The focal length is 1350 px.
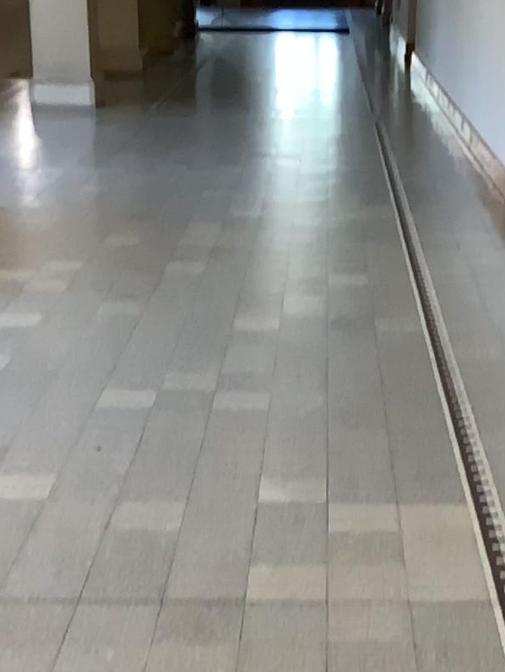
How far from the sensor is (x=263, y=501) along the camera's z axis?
3840mm

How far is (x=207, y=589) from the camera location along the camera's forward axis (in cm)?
333

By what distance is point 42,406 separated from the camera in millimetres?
4567

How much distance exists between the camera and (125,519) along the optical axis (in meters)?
3.74
